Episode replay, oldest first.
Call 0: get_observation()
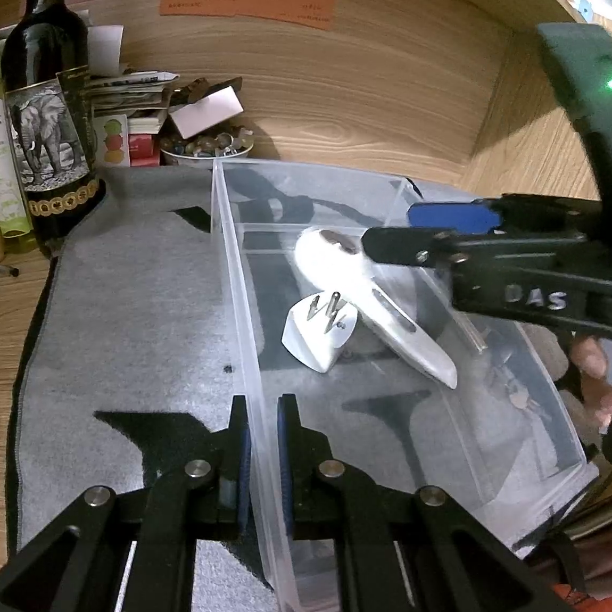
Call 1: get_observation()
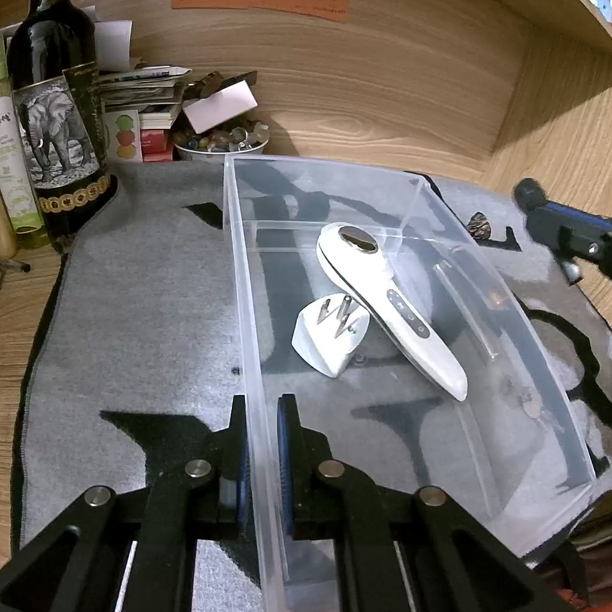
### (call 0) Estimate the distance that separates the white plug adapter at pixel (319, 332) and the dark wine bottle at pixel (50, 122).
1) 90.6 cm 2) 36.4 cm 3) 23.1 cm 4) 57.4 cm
3)

